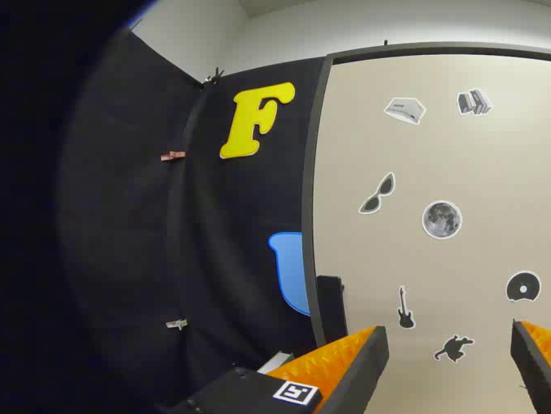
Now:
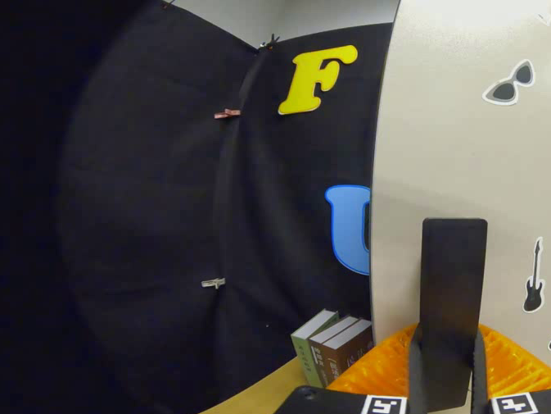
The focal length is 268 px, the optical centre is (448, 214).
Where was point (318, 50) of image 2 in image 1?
[258, 87]
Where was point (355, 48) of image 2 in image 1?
[293, 86]
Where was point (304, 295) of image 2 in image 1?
[261, 338]
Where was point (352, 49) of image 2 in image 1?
[290, 87]
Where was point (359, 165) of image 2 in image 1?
[296, 211]
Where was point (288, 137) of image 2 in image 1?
[231, 180]
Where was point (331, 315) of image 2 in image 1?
[284, 357]
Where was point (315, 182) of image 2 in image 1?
[259, 229]
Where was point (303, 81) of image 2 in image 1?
[242, 122]
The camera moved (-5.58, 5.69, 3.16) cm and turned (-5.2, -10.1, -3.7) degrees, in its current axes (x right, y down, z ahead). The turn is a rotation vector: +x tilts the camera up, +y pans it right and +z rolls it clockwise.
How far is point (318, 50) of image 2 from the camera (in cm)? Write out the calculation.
In image 1: (258, 87)
Lens distortion: too large to triangulate
Depth by eye: about 67.9 cm
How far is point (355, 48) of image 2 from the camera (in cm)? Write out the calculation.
In image 1: (293, 86)
Lens distortion: too large to triangulate
Depth by eye: about 67.9 cm
